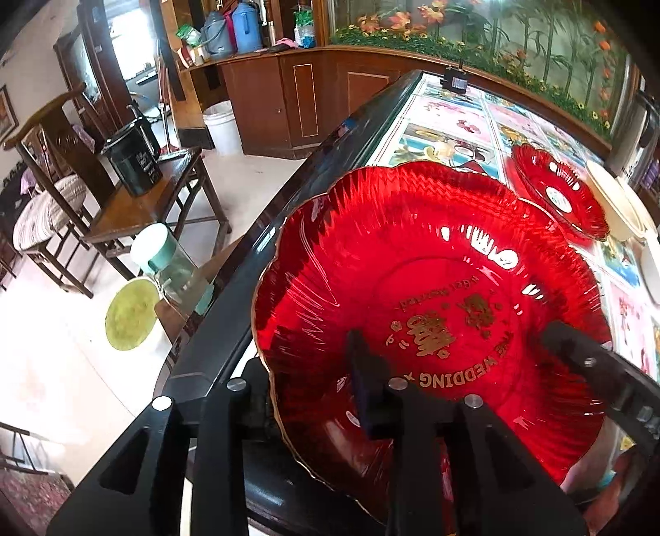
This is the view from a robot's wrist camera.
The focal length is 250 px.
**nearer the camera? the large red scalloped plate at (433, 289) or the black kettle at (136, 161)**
The large red scalloped plate.

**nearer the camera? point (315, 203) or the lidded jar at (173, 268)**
Point (315, 203).

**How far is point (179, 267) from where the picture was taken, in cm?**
31.1 cm.

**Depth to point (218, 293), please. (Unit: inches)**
6.2 in.

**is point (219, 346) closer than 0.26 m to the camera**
Yes.

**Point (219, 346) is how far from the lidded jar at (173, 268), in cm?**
21.8 cm.

